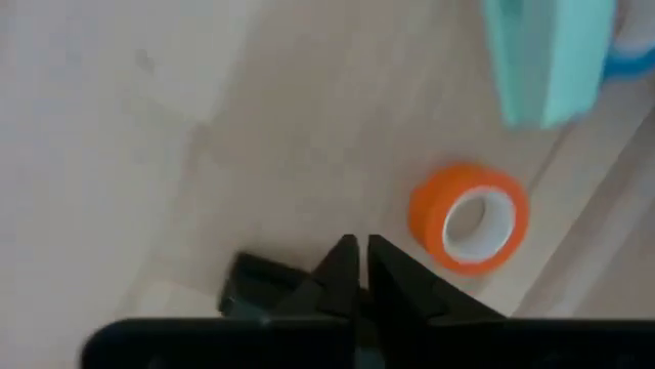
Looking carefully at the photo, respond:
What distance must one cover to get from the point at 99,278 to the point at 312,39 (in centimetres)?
17.6

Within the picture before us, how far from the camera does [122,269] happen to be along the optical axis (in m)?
0.19

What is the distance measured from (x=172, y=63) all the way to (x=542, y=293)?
0.913 ft

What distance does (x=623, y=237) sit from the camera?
0.760 feet

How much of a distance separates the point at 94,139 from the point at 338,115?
0.406 feet

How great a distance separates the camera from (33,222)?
172mm

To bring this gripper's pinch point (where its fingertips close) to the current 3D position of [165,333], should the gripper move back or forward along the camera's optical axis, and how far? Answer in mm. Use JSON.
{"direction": "back", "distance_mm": 74}

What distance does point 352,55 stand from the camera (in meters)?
0.17

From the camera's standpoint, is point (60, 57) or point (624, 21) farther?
point (624, 21)

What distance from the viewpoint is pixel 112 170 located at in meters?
0.17

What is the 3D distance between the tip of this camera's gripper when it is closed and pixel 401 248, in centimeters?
10.7

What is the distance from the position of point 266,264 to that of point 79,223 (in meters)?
0.10

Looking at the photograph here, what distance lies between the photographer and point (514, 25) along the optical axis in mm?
163

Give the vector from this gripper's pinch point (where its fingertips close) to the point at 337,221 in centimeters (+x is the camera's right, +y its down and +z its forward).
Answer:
(-0.6, 0.1, 8.7)

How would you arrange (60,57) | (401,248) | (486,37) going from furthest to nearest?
(401,248) → (486,37) → (60,57)

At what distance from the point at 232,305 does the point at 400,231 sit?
0.346ft

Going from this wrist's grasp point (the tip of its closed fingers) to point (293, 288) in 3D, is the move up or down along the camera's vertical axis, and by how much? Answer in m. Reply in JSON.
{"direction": "down", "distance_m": 0.035}

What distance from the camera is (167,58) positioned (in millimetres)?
158

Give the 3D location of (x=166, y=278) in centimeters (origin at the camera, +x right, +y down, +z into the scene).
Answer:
(-9.6, 5.3, 19.2)

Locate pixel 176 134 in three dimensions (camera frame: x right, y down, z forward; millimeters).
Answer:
(-79, -27, 169)

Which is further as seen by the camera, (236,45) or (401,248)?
(401,248)

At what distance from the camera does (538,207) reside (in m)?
0.21

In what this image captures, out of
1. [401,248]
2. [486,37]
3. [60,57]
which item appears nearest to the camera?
[60,57]

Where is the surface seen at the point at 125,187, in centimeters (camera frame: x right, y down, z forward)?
(-10.8, -0.1, 17.3)

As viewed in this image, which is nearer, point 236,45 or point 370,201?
point 236,45

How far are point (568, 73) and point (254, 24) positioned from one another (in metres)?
0.15

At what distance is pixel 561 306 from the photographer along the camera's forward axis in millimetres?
244
